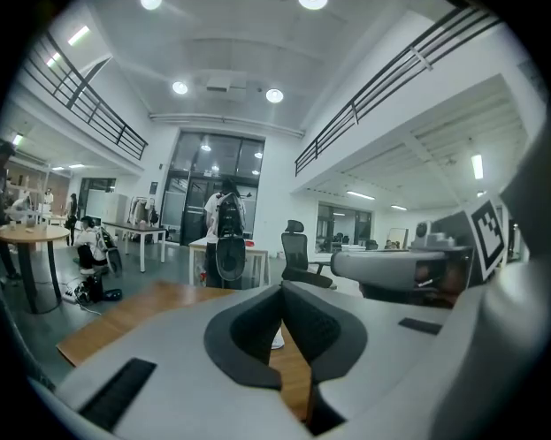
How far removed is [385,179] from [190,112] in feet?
22.149

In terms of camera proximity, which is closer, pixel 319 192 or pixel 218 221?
pixel 218 221

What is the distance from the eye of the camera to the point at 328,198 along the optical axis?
17.396ft

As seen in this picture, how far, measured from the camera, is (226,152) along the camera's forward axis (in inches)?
179.40

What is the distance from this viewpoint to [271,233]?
4673 mm

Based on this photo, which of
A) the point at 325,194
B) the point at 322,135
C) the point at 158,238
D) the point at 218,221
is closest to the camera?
the point at 218,221

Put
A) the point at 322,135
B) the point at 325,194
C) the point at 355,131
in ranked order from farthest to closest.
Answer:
the point at 325,194 > the point at 322,135 > the point at 355,131

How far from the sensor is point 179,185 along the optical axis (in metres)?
4.164

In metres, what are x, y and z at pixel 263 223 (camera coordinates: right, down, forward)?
(-0.432, 0.108, 4.629)

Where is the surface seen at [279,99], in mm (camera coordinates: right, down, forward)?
(105, -3573, 3133)

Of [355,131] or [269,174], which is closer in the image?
[355,131]

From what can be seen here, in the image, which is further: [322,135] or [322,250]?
[322,250]

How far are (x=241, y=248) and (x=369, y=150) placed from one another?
2.342m

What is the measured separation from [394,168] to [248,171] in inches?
176.36

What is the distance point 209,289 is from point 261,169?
460.5cm

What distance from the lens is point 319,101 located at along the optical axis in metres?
3.178

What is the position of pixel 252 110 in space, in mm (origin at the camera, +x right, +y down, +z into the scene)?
(-859, -3992, 3990)

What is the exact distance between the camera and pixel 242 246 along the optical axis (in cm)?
122.0

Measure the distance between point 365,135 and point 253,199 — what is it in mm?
3850

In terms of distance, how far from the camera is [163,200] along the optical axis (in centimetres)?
395.2

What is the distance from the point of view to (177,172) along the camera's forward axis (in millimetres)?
4087

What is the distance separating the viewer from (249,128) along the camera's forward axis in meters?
4.399

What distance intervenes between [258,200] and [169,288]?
4244mm
